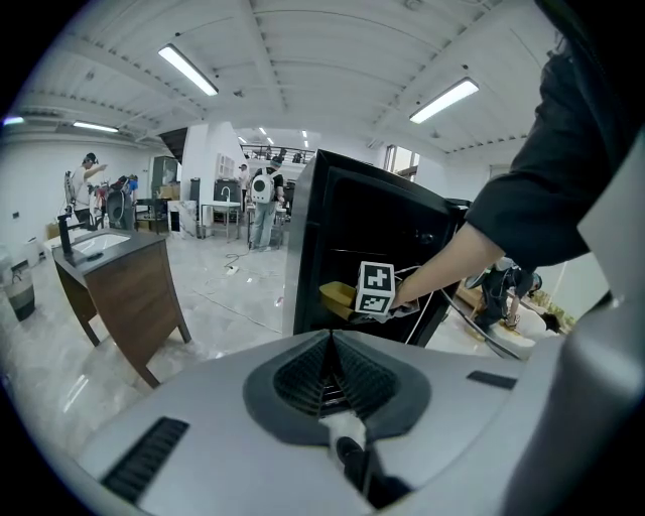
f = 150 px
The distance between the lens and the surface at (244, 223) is 324.6cm.
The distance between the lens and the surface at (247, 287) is 156.5cm.
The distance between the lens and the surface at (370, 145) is 367.1cm.
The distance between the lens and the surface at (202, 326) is 94.4cm.
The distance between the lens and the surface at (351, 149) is 373.1cm.
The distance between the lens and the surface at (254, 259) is 227.2cm.
